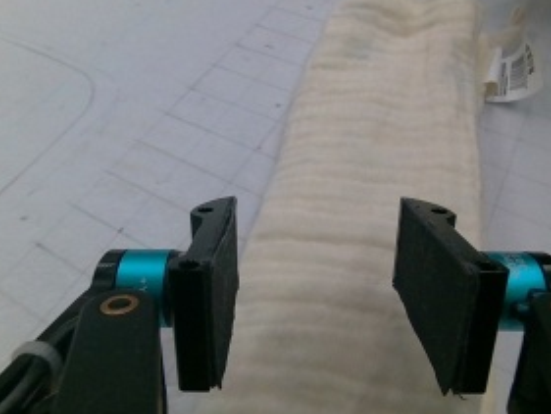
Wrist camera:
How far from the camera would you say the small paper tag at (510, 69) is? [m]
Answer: Roughly 0.204 m.
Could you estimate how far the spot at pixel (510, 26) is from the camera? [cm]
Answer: Estimated at 22.6 cm.
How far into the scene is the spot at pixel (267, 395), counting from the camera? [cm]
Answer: Its depth is about 12.5 cm.
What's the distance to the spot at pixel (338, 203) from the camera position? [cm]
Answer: It's about 16.3 cm away.
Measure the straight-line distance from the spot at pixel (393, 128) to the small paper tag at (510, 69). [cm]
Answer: That's roughly 7.9 cm.
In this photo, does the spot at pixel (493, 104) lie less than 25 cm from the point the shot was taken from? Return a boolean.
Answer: true
